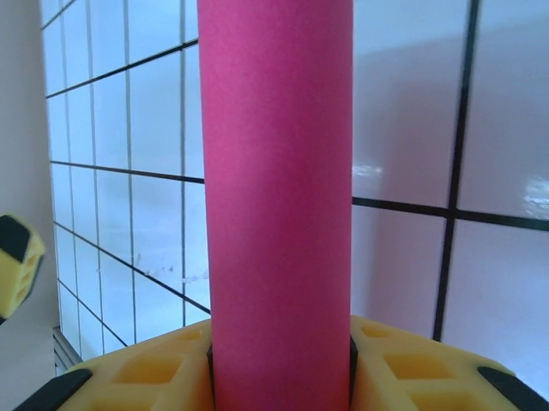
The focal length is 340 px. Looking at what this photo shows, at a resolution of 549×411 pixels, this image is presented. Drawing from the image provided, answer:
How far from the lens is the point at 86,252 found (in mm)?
462

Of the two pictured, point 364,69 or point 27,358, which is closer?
point 364,69

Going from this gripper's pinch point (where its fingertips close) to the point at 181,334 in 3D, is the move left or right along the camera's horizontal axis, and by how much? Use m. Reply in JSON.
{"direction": "left", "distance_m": 0.024}

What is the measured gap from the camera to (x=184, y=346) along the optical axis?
0.072 meters

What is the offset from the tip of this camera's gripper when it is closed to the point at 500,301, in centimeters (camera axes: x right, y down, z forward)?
(8.2, 0.0, 3.2)

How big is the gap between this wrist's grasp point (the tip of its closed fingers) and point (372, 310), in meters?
0.085

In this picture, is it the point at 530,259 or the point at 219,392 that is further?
the point at 530,259

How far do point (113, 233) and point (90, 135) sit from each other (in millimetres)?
127

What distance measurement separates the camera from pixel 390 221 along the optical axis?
0.153m

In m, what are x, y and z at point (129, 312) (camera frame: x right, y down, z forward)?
(-0.159, 0.114, 0.372)

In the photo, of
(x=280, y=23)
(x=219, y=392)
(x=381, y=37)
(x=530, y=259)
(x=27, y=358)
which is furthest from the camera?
(x=27, y=358)

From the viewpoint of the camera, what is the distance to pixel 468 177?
0.129m

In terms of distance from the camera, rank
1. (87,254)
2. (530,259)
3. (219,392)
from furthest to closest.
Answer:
(87,254) → (530,259) → (219,392)

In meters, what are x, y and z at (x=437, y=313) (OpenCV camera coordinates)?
(0.069, 0.044, 0.142)

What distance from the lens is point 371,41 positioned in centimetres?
15.1

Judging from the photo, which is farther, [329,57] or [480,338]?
[480,338]

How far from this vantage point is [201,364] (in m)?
0.066

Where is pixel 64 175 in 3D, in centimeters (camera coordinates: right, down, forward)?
(-31.3, -5.0, 50.2)

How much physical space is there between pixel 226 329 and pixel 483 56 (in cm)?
13.0

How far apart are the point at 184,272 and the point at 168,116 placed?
130mm

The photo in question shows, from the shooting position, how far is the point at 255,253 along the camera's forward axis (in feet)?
0.173

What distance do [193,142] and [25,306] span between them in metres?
0.545

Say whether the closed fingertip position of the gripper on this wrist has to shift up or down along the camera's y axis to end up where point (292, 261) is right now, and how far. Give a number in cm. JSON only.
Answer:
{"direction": "up", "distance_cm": 2.6}

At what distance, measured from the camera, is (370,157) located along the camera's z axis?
157 millimetres

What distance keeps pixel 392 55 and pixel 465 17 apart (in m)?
0.029

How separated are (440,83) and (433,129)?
0.018 m

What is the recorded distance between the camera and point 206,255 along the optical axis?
0.845 feet
